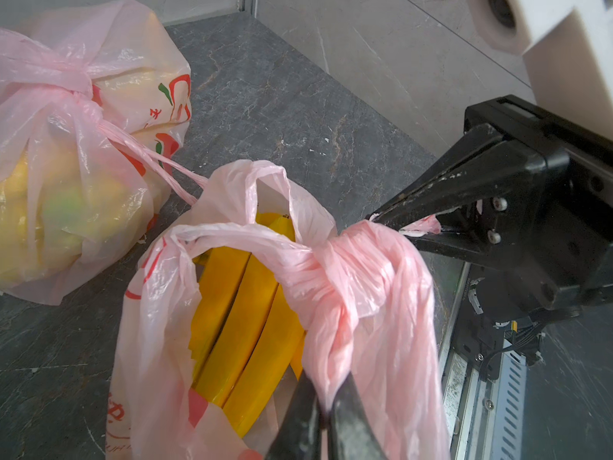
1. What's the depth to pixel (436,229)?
Around 134 mm
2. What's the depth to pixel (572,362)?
Around 390 mm
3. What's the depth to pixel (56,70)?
Around 206 mm
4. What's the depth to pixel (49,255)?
Around 222 mm
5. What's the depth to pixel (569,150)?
Around 95 mm
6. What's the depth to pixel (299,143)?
Around 456 mm
